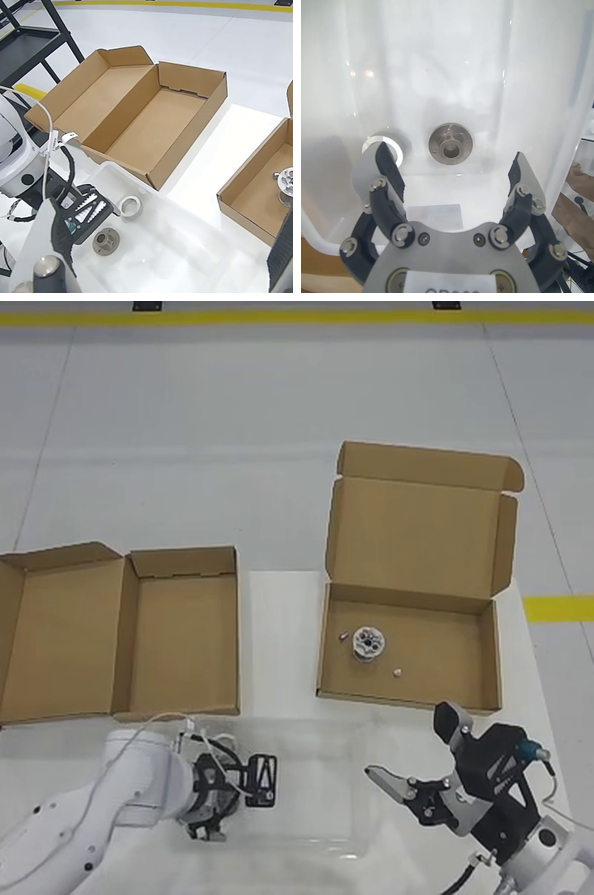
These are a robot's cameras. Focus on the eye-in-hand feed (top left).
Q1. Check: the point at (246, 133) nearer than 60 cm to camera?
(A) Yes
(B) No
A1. A

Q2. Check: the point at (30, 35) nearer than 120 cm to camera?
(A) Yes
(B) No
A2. A

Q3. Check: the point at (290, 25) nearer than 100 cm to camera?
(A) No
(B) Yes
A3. A

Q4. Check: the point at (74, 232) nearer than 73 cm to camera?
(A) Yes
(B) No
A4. A

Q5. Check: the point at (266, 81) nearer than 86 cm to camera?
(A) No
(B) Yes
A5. A

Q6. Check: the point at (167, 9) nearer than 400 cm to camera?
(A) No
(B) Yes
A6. B

